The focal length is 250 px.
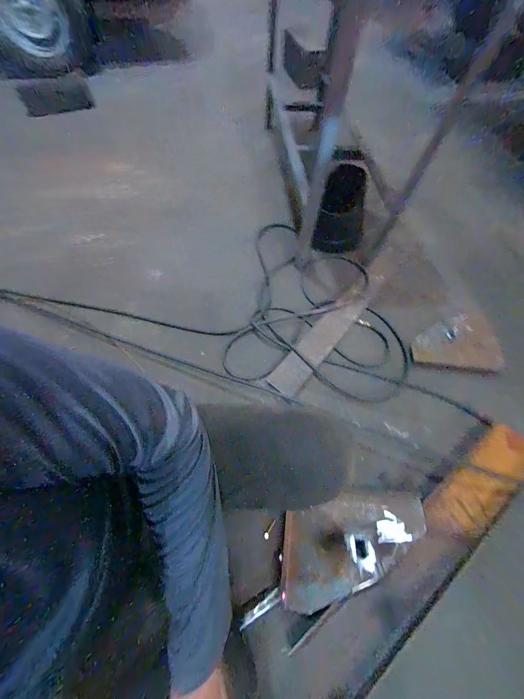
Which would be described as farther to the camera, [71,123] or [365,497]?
[71,123]

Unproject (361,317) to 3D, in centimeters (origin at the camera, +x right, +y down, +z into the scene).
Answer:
(38.5, -12.5, 95.4)

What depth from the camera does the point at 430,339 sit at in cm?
90.6

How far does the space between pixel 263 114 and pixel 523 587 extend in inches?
72.42

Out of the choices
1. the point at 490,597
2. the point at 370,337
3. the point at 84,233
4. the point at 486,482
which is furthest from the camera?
the point at 84,233

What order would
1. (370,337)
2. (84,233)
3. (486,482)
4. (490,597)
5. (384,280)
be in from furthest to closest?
1. (84,233)
2. (384,280)
3. (370,337)
4. (486,482)
5. (490,597)

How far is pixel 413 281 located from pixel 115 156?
1510 millimetres

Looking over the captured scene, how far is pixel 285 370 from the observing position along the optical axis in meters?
0.835

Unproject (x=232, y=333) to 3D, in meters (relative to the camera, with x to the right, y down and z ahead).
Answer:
(-0.108, -0.057, 0.907)

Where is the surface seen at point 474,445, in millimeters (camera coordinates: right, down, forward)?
(631, 285, 733)

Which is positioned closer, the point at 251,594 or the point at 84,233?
the point at 251,594

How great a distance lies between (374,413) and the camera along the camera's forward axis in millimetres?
805

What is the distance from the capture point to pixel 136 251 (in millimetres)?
1231

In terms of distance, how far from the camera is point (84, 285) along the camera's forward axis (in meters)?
1.203

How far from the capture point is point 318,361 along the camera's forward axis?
86.0 cm

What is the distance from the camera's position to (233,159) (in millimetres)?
1278

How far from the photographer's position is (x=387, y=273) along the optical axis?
102.6 centimetres

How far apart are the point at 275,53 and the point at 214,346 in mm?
1225

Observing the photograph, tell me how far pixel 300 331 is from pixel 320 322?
0.091 m

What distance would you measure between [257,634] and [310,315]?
88.5 cm

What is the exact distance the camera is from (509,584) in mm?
491

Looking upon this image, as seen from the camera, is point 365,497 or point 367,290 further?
point 367,290

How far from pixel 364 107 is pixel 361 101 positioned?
18 millimetres
